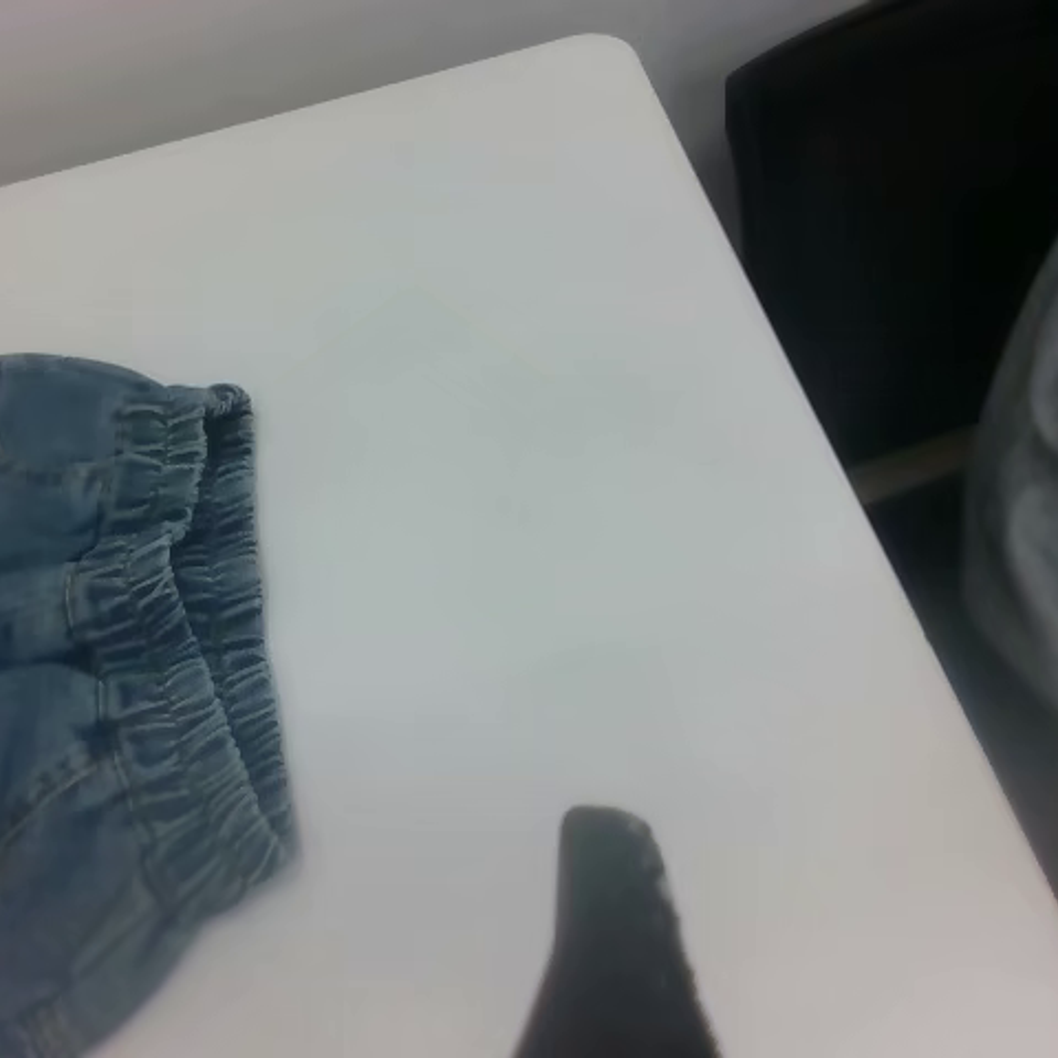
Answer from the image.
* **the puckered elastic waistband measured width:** 2.5 inches
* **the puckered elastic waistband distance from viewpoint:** 20.4 inches
